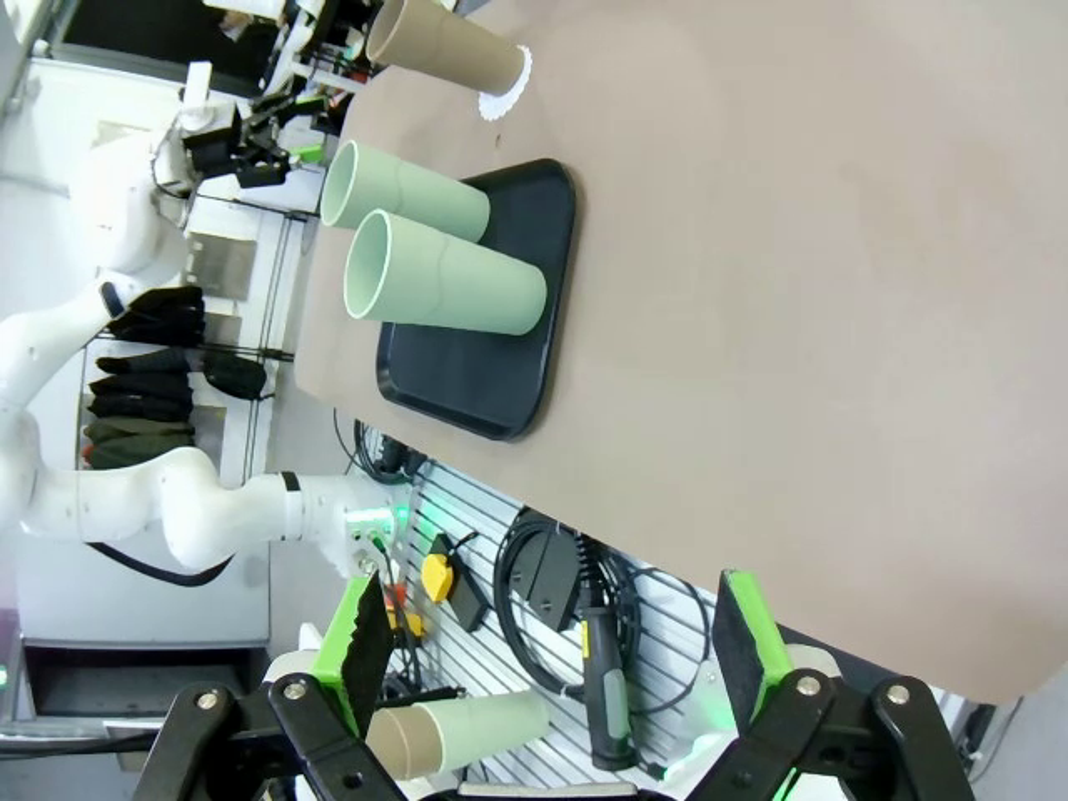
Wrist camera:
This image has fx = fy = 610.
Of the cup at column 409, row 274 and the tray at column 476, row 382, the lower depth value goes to the cup.
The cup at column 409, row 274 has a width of 7.2 centimetres.
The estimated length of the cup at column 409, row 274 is 17.1 centimetres.
